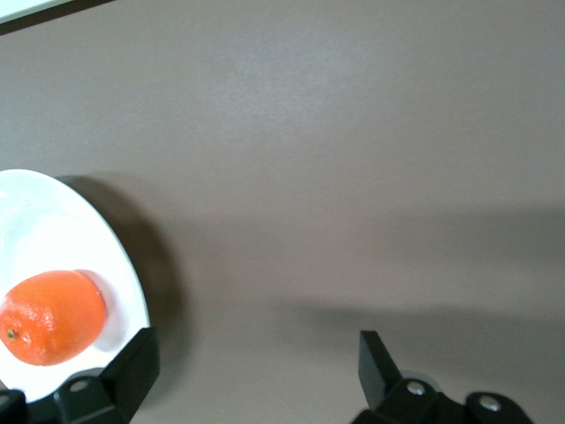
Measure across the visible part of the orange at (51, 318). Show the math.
Physical span ≈ 7.1 cm
Edges: (31, 277), (71, 358)
Span in pixels = √((71 - 31)² + (358 - 277)²) = 90 px
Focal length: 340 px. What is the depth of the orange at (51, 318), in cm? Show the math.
Distance from the camera = focal length · physical span / span in pixels = 340 · 7.1 / 90 = 26.8 cm
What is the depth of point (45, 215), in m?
0.291
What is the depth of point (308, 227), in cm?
22.8
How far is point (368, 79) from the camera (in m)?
0.199
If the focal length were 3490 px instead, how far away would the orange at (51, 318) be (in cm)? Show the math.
Distance from the camera = focal length · physical span / span in pixels = 3490 · 7.1 / 90 = 275.3 cm
